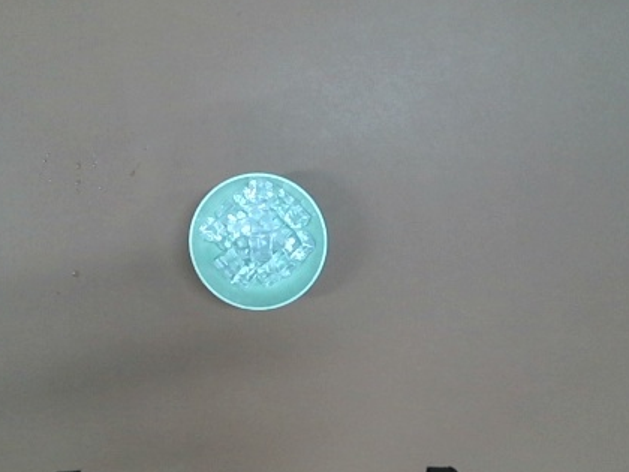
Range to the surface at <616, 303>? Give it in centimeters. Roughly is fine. 64
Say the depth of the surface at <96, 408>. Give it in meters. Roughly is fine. 0.63
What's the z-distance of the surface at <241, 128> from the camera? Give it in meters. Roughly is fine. 0.60
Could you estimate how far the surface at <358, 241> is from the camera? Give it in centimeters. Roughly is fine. 62
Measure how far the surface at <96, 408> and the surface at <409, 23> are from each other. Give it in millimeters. 527
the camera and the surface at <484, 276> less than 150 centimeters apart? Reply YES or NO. YES
